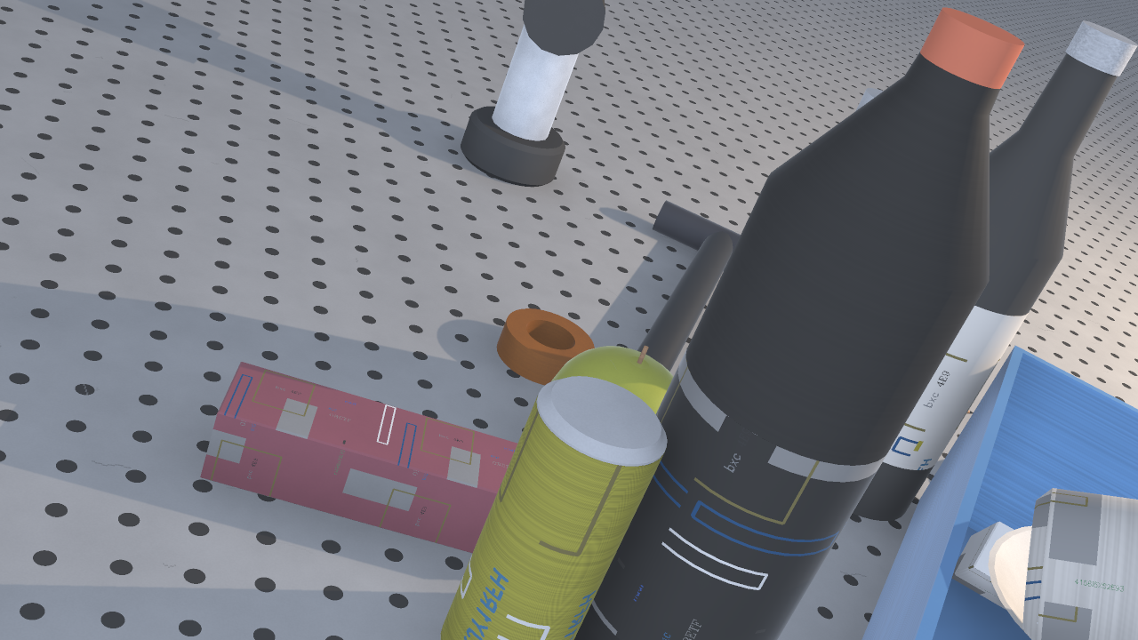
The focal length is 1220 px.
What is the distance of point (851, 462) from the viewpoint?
45.0 cm

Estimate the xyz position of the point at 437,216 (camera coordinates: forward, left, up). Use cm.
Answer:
(88.0, 9.5, 7.5)

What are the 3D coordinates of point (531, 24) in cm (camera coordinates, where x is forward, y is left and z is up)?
(92.1, 2.9, 22.3)

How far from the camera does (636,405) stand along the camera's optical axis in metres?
0.48

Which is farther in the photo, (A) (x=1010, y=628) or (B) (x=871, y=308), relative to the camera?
(A) (x=1010, y=628)

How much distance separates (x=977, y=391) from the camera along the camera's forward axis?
70.2cm

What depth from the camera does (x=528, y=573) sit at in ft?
1.54

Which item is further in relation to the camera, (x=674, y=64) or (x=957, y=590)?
(x=674, y=64)

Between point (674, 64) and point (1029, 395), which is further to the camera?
point (674, 64)

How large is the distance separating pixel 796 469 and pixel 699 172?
0.75 m

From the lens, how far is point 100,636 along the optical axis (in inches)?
18.17

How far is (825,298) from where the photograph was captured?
1.374 ft

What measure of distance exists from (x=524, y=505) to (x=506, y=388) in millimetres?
253

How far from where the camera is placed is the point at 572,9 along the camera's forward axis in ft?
3.00

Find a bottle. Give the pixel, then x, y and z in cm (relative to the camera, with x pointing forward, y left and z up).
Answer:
[814, 352], at (42.7, -8.6, -1.1)

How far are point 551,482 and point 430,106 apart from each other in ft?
2.20

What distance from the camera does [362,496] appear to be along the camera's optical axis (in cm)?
56.0

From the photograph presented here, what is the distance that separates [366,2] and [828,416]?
947 mm
